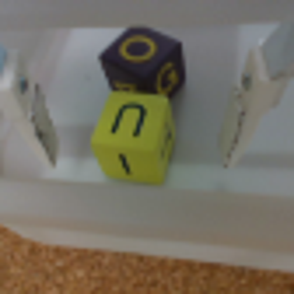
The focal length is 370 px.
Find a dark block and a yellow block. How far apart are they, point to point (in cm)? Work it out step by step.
Dark block: at (141, 61), depth ≈ 19.8 cm
Yellow block: at (134, 138), depth ≈ 17.0 cm
Difference in the image plane ≈ 4.2 cm
Depth difference = 19.8 - 17.0 = 2.8 cm
Straight-line distance = √(difference in the image plane² + depth difference²) = √(4.2² + 2.8²) = 5.0 cm
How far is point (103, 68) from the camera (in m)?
0.21
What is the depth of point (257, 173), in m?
0.18
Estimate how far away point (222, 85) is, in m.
0.22
